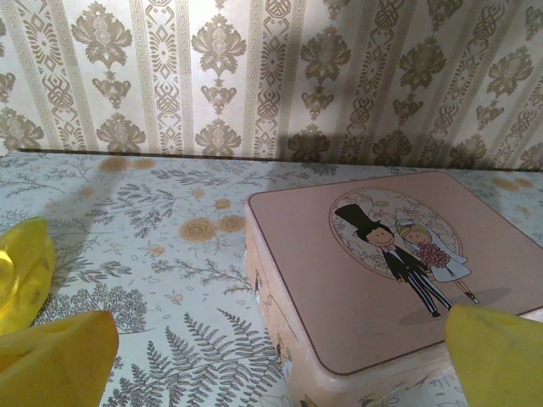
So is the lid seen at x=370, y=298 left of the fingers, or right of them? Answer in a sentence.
Relative to my fingers, the lid seen at x=370, y=298 is on my right.
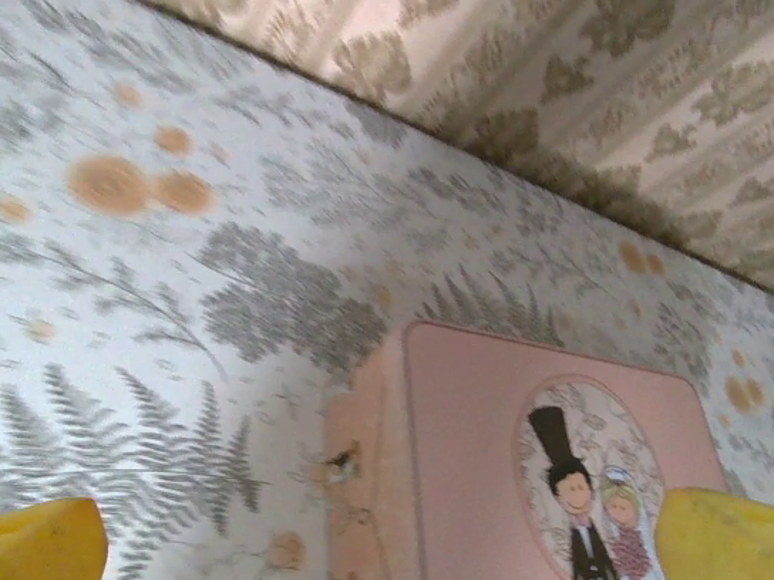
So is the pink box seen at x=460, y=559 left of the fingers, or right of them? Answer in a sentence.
Relative to my fingers, the pink box seen at x=460, y=559 is on my right.
